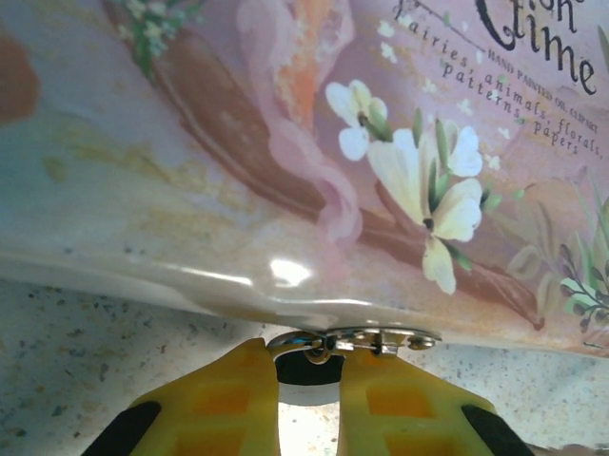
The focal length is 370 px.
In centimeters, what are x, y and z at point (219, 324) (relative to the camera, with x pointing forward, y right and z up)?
(12.7, -2.9, -3.3)

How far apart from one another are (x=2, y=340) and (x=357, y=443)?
9.8 centimetres

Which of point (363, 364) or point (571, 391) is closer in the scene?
point (363, 364)

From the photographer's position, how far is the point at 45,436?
0.325ft

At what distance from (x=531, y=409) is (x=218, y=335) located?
19.6cm

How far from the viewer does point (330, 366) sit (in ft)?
0.324

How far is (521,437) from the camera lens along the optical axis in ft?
0.675

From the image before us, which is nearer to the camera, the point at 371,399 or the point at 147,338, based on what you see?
the point at 371,399

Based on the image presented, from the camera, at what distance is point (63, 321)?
10.4 centimetres

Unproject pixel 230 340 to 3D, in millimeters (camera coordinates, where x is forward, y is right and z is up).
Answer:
(128, -26, -39)

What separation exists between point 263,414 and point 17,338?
0.080m

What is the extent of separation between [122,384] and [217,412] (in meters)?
0.065

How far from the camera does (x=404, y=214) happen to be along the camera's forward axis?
2.45 inches

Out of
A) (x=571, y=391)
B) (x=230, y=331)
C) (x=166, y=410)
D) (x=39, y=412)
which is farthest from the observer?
(x=571, y=391)

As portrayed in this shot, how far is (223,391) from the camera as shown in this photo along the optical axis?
0.227 feet

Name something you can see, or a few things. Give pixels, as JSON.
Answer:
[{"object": "little metal hasp", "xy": [367, 339]}, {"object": "tin", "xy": [285, 142]}]

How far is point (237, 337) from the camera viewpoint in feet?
0.425

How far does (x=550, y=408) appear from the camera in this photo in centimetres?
22.3
